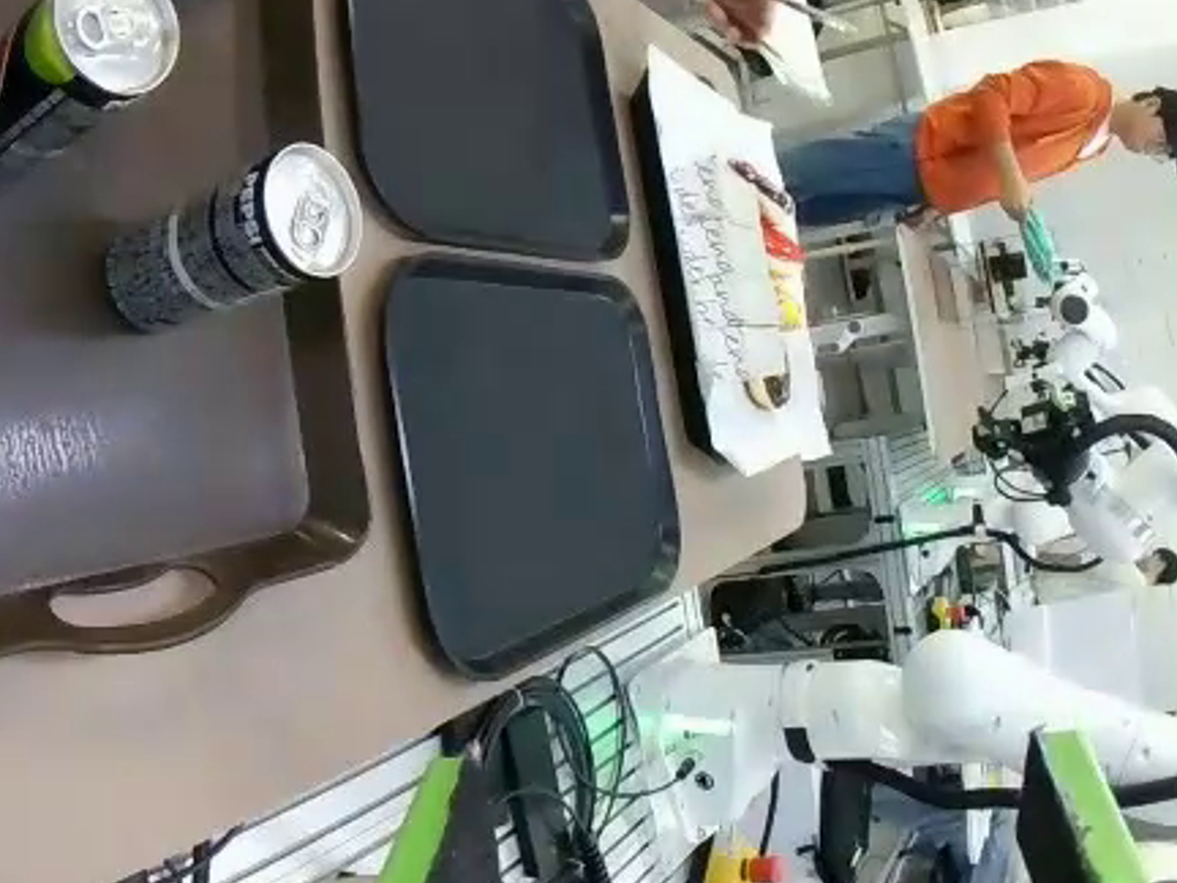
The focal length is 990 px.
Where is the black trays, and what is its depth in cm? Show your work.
Position in the image: (524, 461)
Opposite edges: (502, 266), (561, 643)
Span in pixels = √((561 - 502)² + (643 - 266)²) = 382 px
Actual span ≈ 26.2 cm
Distance from the camera = focal length · actual span / span in pixels = 990 · 26.2 / 382 = 67.9 cm
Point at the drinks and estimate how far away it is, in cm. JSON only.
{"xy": [232, 238], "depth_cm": 33.0}
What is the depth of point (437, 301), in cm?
59.4
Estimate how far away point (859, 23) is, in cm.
349.1
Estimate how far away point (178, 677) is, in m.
0.39
